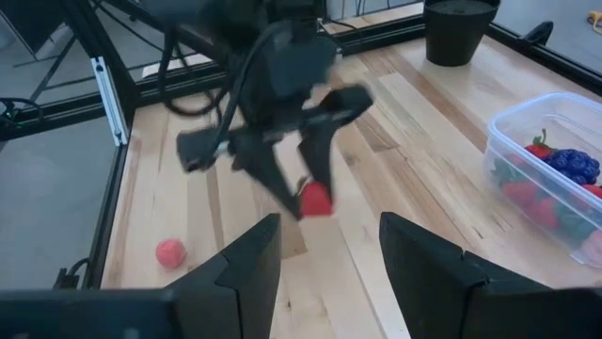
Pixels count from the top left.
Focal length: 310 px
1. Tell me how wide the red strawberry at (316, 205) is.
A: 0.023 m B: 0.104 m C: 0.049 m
A
